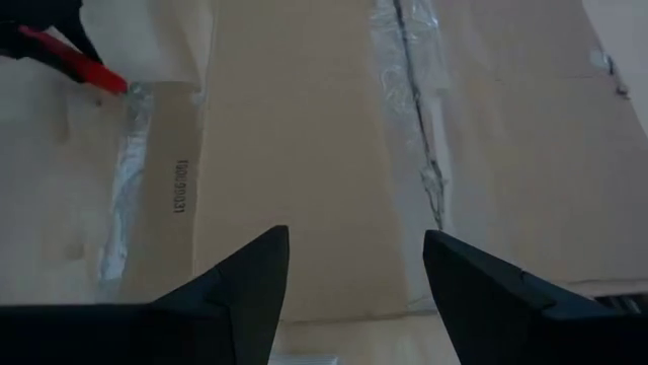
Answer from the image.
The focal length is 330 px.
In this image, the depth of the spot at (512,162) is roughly 22.1 centimetres.
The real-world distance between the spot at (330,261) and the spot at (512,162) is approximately 14.0 centimetres.
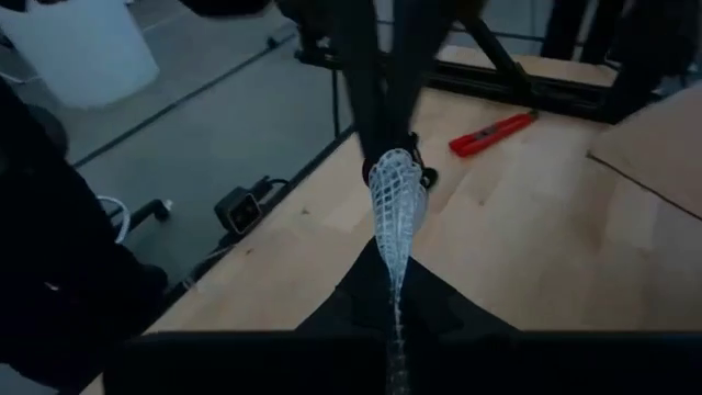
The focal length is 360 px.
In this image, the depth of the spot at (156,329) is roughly 38.9 centimetres.
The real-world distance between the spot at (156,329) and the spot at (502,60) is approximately 63.0 centimetres.
